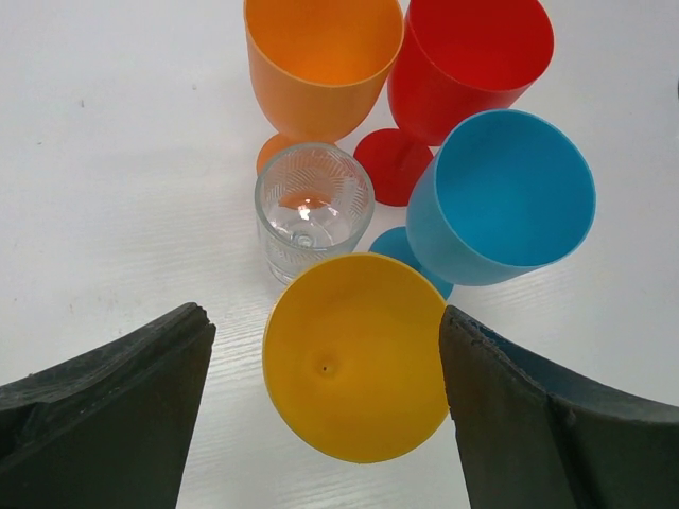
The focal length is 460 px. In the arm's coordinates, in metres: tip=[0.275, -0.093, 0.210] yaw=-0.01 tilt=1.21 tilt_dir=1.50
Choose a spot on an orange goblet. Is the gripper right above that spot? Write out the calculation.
Orange goblet: pixel (323, 42)
Going straight down, the gripper lands at: (295, 366)
Gap right in the picture ≈ 0.006 m
Gap up in the picture ≈ 0.188 m
Picture right, in the arm's axes = (cos(yaw), sin(yaw)) = (cos(-0.01), sin(-0.01)) = (1.000, -0.010)
Picture up, in the arm's axes = (-sin(yaw), cos(yaw)) = (0.010, 1.000)
Move = gap right * picture right + gap up * picture up = 0.006 * (1.000, -0.010) + 0.188 * (0.010, 1.000) = (0.008, 0.188) m
Goal = tip + move = (0.275, -0.093) + (0.008, 0.188) = (0.283, 0.095) m
Length of the move = sqrt(0.008^2 + 0.188^2) = 0.188 m
Lined up (within 0.02 m)? 0.188 >= 0.02, so no
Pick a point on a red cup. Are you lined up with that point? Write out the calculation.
Red cup: pixel (475, 53)
Going straight down, the gripper lands at: (295, 366)
Gap right in the picture ≈ 0.099 m
Gap up in the picture ≈ 0.178 m
Picture right, in the arm's axes = (cos(yaw), sin(yaw)) = (cos(-0.01), sin(-0.01)) = (1.000, -0.010)
Picture up, in the arm's axes = (-sin(yaw), cos(yaw)) = (0.010, 1.000)
Move = gap right * picture right + gap up * picture up = 0.099 * (1.000, -0.010) + 0.178 * (0.010, 1.000) = (0.101, 0.177) m
Goal = tip + move = (0.275, -0.093) + (0.101, 0.177) = (0.376, 0.084) m
Length of the move = sqrt(0.101^2 + 0.177^2) = 0.204 m
Lined up (within 0.02 m)? 0.204 >= 0.02, so no
